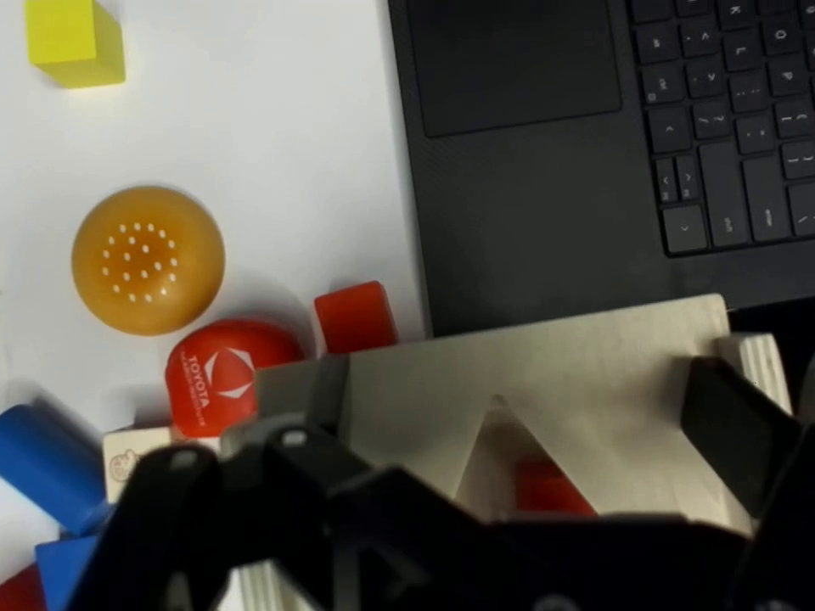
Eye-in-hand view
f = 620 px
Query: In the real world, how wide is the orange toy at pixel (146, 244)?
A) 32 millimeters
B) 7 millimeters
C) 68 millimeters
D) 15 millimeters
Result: C
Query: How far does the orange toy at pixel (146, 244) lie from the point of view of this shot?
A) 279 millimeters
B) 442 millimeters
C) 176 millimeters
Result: A
